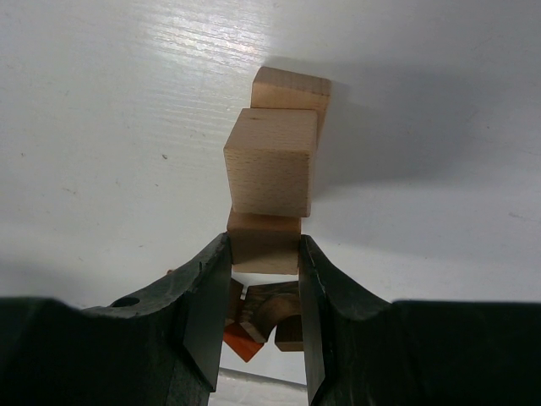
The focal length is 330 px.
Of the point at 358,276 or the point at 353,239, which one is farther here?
the point at 358,276

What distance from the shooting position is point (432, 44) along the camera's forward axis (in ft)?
0.387

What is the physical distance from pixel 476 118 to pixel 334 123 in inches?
2.25

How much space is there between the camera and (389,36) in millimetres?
118

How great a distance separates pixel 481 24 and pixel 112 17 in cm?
13.5

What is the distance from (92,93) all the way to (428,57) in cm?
14.5

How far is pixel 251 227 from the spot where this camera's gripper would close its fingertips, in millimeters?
19

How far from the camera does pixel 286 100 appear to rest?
12.6cm

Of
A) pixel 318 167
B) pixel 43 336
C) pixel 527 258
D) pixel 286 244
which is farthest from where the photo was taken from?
pixel 527 258

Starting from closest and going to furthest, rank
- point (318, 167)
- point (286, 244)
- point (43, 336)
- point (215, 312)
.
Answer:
1. point (43, 336)
2. point (215, 312)
3. point (286, 244)
4. point (318, 167)

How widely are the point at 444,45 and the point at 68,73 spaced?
0.156 metres

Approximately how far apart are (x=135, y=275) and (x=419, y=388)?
0.863ft

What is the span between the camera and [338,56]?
0.412 feet

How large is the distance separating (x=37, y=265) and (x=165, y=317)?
0.274 metres

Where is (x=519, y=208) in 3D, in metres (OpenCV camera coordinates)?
(0.118, 0.003, 0.161)

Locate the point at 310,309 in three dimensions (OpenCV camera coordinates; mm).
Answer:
(9, 29, 90)

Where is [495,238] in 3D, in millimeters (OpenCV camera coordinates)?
(117, 20, 176)

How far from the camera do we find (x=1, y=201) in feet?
0.722

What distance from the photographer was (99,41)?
0.445 ft

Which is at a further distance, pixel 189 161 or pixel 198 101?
pixel 189 161

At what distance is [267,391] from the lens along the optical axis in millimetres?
380

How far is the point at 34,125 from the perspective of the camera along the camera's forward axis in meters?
0.171

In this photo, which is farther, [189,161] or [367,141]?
[189,161]

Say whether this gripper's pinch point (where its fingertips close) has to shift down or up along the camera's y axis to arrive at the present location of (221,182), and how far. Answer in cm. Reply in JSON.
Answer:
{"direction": "up", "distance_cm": 2.9}

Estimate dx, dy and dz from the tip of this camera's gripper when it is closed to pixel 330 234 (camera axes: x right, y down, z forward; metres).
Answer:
(0.036, 0.001, 0.044)

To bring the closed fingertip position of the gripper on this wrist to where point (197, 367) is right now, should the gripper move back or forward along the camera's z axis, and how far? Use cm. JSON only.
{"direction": "back", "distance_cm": 6.3}

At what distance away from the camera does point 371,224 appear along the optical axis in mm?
183
